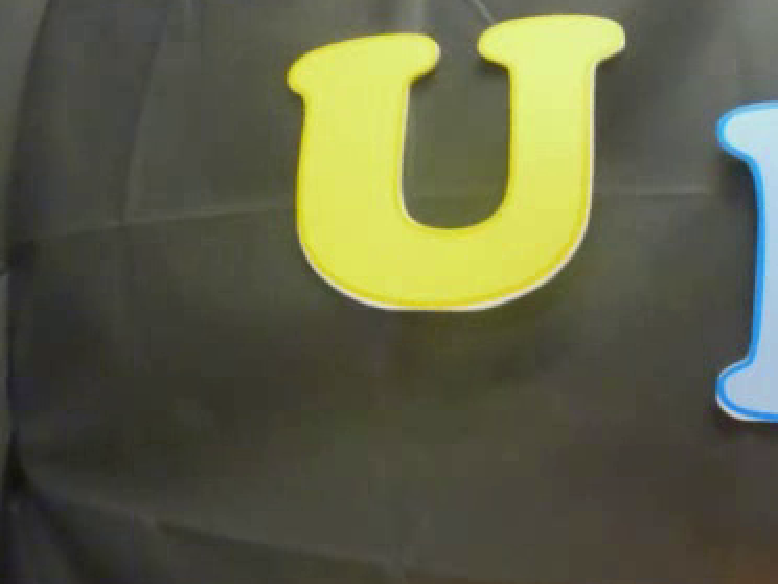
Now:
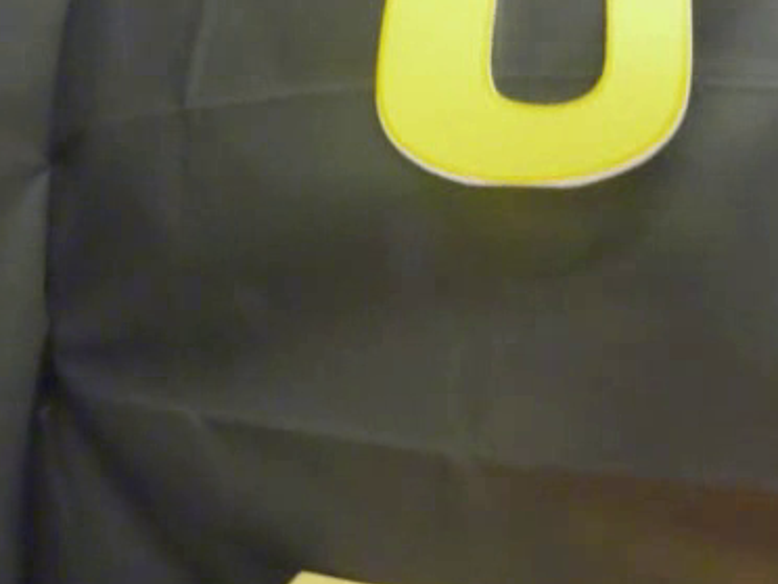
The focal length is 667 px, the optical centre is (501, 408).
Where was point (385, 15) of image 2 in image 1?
[304, 132]
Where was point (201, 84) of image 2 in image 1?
[142, 199]
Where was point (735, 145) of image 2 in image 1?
[643, 254]
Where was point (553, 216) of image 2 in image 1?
[472, 330]
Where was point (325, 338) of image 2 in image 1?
[261, 450]
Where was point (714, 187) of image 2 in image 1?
[624, 298]
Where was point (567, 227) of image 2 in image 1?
[486, 340]
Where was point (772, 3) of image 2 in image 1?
[681, 96]
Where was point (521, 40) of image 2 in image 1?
[431, 156]
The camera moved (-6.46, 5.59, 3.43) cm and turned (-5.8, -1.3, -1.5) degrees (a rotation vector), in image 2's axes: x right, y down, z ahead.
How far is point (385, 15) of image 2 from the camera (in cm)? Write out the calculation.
Match in image 1: (304, 132)
Lens distortion: too large to triangulate
Depth by eye ≈ 56.3 cm
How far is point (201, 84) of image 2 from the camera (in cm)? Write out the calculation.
Match in image 1: (142, 199)
Lens distortion: too large to triangulate
Depth by eye ≈ 62.4 cm
